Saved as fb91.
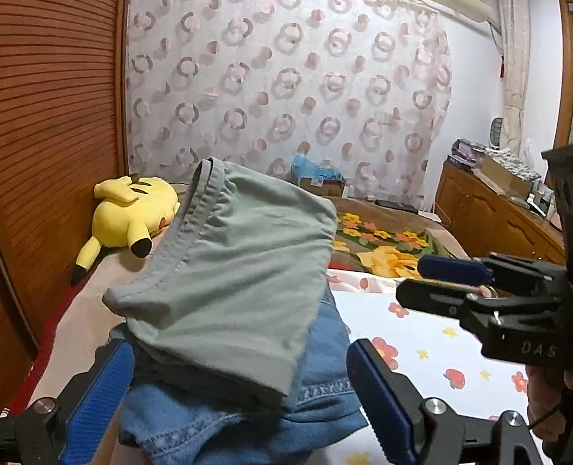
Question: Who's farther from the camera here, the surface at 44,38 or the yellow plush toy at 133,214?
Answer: The yellow plush toy at 133,214.

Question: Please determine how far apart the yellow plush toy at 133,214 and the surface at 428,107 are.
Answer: Approx. 1.91 m.

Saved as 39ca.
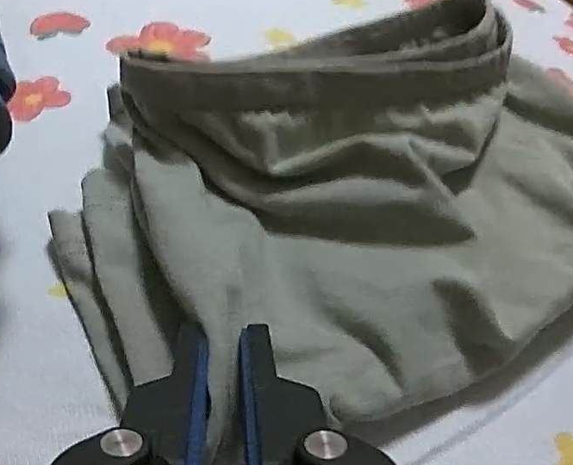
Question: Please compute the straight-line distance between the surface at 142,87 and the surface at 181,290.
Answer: Approx. 0.06 m.

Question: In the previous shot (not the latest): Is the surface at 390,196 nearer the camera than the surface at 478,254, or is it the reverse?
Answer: The surface at 478,254.

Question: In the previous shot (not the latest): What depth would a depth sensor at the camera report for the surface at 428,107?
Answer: Approx. 1.82 m.

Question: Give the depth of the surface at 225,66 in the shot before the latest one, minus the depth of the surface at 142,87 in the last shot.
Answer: 1.52 m.

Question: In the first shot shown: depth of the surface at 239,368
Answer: Approx. 0.14 m.

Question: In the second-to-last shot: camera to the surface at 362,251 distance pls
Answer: Approx. 1.08 m.

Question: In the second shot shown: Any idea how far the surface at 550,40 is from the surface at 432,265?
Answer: Approx. 0.28 m.

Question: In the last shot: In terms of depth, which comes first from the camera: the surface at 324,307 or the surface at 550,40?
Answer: The surface at 324,307.

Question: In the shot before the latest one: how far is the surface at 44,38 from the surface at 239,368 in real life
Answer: Approx. 0.80 m.

